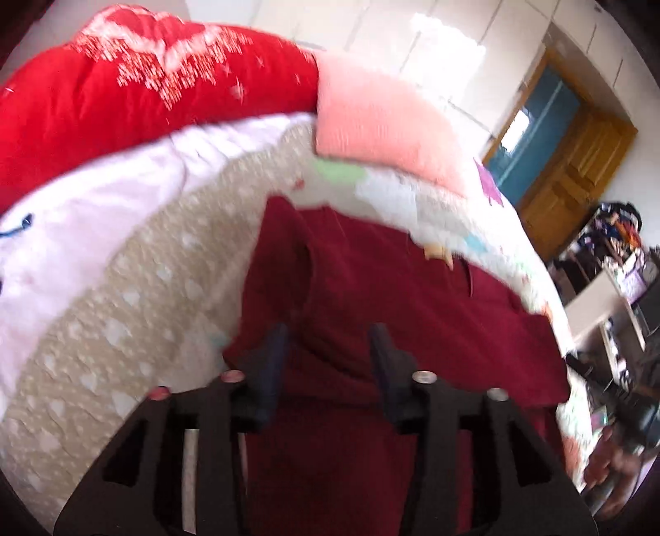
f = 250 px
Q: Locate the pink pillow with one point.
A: (380, 120)
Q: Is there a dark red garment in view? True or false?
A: True
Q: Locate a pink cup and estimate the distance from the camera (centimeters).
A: The camera can't see the pink cup from here.
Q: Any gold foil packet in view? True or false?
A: False
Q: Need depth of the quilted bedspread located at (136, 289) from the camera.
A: 14.3 centimeters, roughly.
